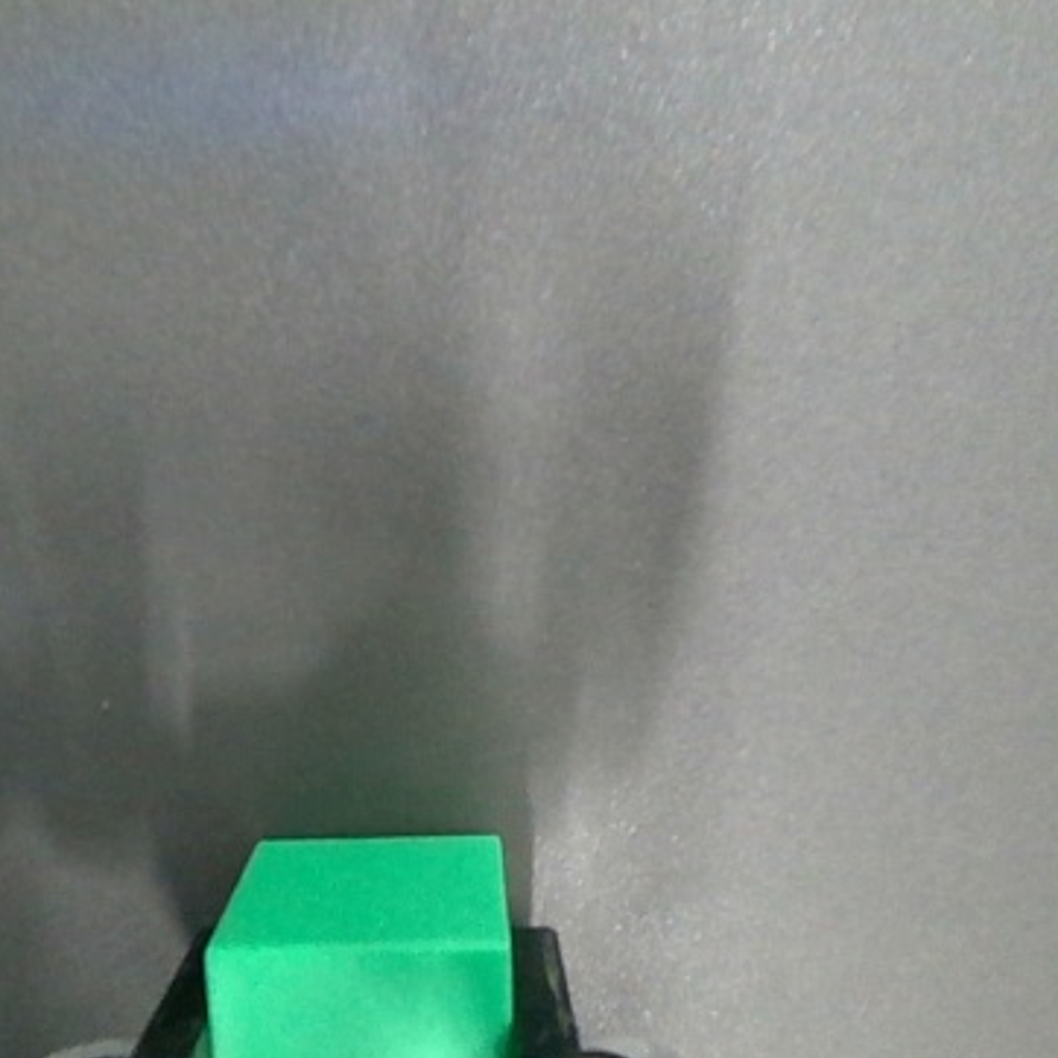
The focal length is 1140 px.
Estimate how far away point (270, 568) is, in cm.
15.4
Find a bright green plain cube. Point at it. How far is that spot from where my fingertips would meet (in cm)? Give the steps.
Where the fingertips would meet: pixel (379, 1042), depth ~ 16.4 cm
Bright green plain cube: pixel (360, 954), depth ~ 13.1 cm
Ahead = object depth - fingertip depth = 13.1 - 16.4 = -3.3 cm
Right of the fingertips ~ 0.0 cm
Down from the fingertips ~ -2.3 cm
Distance = sqrt(ahead**2 + right**2 + down**2) = sqrt((-3.3)**2 + 0.0**2 + (-2.3)**2) = 4.0 cm
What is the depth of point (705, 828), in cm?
16.8
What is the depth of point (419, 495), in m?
0.152
